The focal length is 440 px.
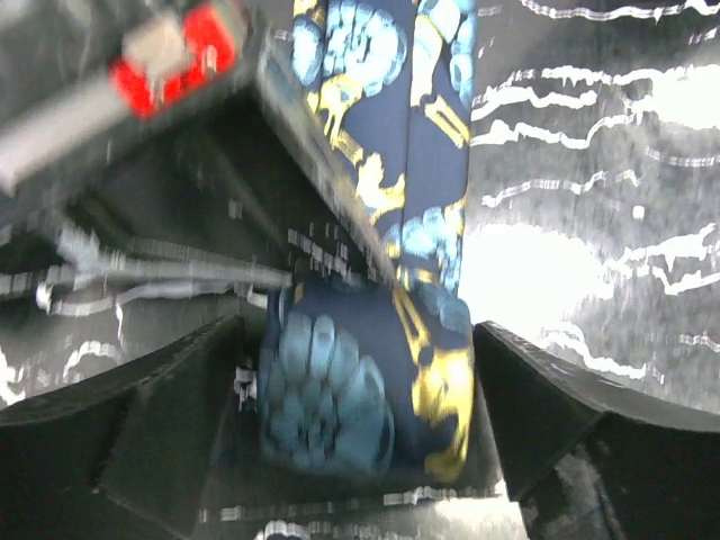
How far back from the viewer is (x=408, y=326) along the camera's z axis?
110 mm

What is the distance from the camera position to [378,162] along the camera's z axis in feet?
0.50

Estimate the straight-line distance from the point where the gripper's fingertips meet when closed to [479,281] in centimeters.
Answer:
4.8

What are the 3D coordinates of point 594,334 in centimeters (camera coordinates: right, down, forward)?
(8.3, 2.2, 15.6)

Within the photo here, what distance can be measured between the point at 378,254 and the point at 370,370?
1.33 inches

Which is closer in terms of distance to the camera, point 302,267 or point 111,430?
point 111,430

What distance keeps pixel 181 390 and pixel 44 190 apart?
53 millimetres

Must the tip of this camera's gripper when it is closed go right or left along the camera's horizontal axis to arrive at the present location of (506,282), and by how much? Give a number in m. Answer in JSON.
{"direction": "right", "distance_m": 0.054}

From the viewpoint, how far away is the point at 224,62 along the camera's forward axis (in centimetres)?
7.2

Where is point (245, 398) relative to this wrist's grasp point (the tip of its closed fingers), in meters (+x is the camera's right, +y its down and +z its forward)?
(-0.038, 0.024, 0.002)

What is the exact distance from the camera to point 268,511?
14.7 centimetres

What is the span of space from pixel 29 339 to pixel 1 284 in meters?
0.06

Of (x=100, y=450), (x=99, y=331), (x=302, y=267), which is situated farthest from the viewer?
(x=99, y=331)

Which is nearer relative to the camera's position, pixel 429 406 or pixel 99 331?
pixel 429 406

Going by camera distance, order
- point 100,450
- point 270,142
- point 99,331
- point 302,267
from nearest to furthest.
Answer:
1. point 100,450
2. point 270,142
3. point 302,267
4. point 99,331

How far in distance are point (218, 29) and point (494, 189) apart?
11.8cm

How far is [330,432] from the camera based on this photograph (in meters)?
0.11

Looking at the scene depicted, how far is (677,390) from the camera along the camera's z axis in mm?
154

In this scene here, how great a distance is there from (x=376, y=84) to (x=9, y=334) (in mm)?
156

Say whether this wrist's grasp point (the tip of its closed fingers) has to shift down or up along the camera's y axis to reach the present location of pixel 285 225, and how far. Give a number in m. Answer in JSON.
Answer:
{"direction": "up", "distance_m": 0.032}

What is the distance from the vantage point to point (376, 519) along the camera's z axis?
14.7 cm

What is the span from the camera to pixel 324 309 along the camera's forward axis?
0.373 ft

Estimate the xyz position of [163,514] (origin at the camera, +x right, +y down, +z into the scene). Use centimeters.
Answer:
(-4.4, 5.3, 9.6)

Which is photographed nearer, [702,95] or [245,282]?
[245,282]

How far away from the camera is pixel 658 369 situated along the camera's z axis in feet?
0.51

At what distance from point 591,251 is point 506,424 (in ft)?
0.26

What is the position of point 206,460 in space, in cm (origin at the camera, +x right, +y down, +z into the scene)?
(-4.4, 5.3, 12.3)
